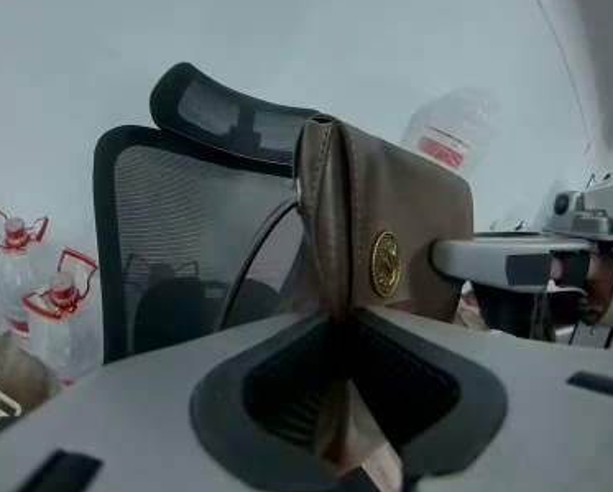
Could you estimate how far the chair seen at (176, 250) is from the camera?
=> Around 47.4cm.
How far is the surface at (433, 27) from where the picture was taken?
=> Around 60.5cm.
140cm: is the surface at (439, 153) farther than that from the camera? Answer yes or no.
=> No.
